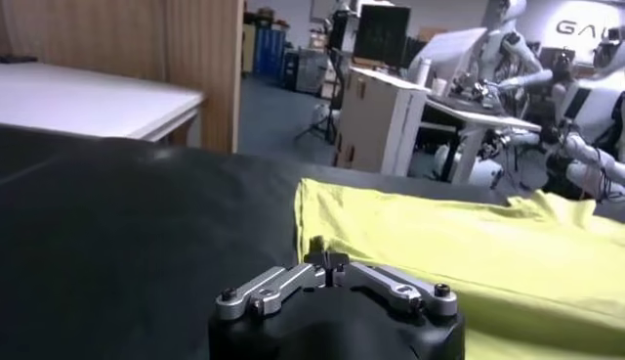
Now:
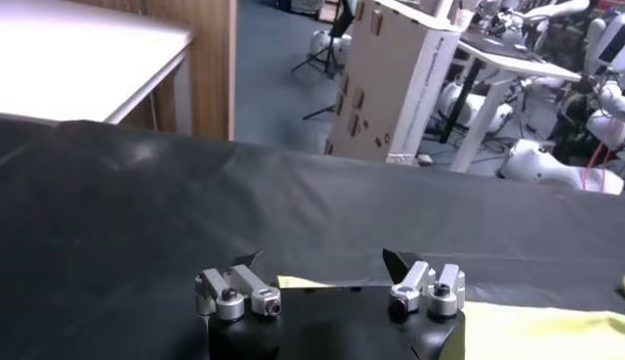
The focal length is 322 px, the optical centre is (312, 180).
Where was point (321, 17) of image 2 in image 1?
[323, 94]
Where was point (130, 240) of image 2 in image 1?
[150, 196]
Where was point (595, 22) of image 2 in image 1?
[556, 87]
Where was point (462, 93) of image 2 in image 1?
[450, 152]
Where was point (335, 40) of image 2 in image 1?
[334, 112]
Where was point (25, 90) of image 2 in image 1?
[79, 122]
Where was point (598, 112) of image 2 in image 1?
[573, 163]
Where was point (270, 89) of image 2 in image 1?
[274, 154]
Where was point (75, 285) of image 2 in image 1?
[113, 212]
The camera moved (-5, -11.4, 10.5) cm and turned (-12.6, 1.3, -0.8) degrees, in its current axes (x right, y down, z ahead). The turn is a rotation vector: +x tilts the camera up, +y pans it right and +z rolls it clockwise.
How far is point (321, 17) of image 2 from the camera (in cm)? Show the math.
Match in image 1: (323, 94)
Lens distortion: small
Without the rotation = (323, 94) rotated by (12.6, -1.3, 0.8) degrees = (318, 12)
Parallax in y = 12 - 17 = -5 px, too small to triangulate
Depth ~ 534.1 cm
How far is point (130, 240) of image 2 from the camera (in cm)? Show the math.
Match in image 1: (150, 196)
Lens distortion: small
Without the rotation = (150, 196) rotated by (12.6, -1.3, 0.8) degrees = (139, 122)
Parallax in y = 122 - 240 = -118 px
Pixels from centre = 122 - 180 = -58 px
Depth = (focal length * move down - pixels from centre * move ahead) / parallax = (322 * (-11.4) - (-58) * 10.5) / (-118) = (-3670.8 - (-609)) / (-118) = -3061.8 / (-118) = 25.9 cm
